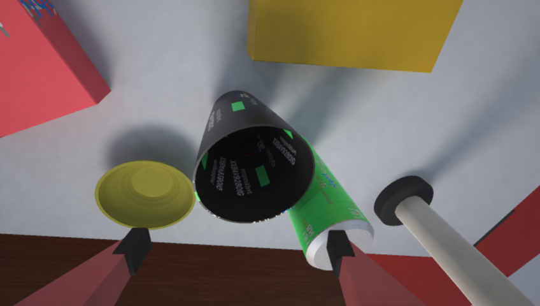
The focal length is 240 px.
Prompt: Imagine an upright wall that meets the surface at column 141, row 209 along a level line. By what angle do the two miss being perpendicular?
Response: 43°.

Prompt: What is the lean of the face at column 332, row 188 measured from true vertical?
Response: 0°.

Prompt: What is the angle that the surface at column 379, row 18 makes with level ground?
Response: 0°.

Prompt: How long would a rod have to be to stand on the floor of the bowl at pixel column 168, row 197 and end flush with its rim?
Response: 0.024 m.

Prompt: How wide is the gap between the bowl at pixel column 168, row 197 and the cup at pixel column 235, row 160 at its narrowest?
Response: 0.042 m.

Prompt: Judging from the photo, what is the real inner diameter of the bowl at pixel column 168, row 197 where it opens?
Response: 0.083 m.

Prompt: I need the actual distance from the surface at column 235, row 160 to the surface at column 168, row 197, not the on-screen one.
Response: 0.101 m.

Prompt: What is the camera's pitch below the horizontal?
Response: 55°.

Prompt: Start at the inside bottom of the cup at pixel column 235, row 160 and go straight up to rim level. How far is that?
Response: 0.100 m.

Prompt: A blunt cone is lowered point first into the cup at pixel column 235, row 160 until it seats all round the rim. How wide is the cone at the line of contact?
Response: 0.076 m.

